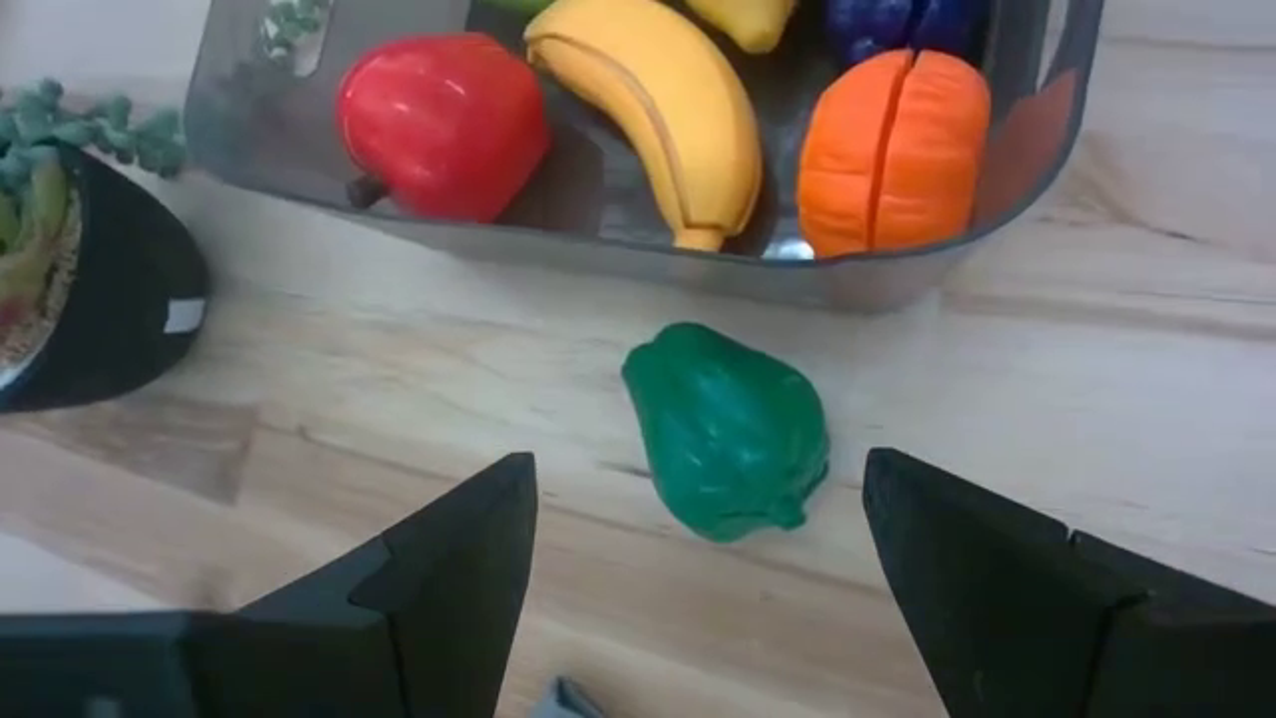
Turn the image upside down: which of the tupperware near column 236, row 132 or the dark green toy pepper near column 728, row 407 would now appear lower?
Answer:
the tupperware
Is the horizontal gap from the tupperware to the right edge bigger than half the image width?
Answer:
yes
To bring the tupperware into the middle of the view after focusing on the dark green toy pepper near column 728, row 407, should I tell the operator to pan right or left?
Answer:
left
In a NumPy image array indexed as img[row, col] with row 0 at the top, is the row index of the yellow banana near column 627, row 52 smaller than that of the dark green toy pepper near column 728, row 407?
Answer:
yes
